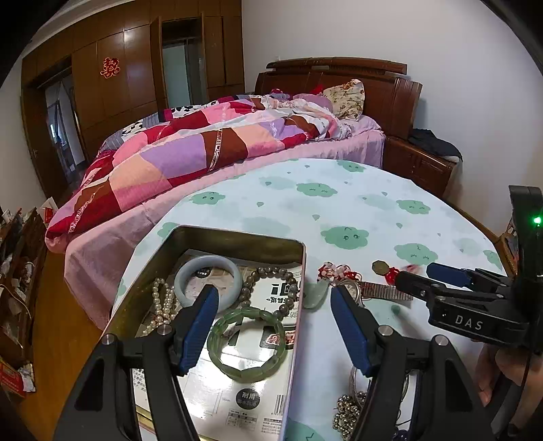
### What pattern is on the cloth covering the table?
Green leaf-like shapes on white

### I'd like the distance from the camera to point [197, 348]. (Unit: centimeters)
7.7

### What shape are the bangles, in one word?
Round

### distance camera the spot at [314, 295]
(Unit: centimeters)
20.7

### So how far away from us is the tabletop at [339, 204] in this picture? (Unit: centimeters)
32.7

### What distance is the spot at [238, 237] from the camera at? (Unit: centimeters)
22.2

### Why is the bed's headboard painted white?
It isn't; it's dark brown.

